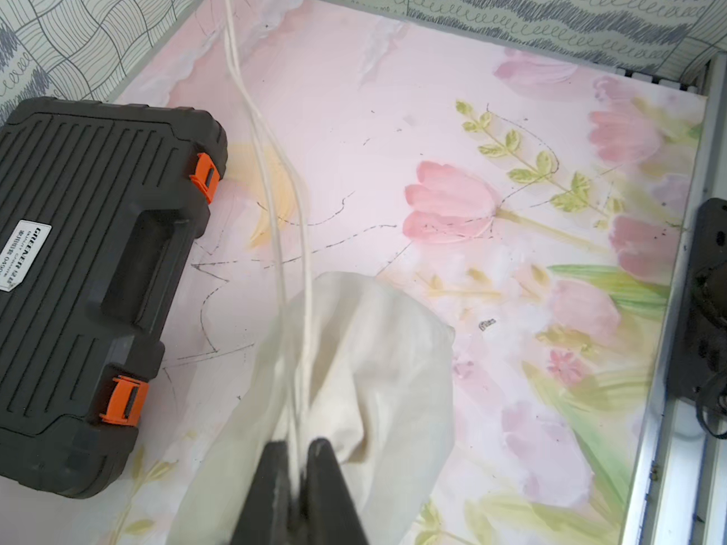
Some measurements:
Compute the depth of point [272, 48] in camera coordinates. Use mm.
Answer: Around 536 mm
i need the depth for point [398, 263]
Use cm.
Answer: Around 41.5 cm
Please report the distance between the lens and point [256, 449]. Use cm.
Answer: Around 10.5 cm
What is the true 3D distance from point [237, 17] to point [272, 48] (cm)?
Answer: Around 10.0 cm
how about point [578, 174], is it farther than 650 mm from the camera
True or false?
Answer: False
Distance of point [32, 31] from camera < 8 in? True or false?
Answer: False
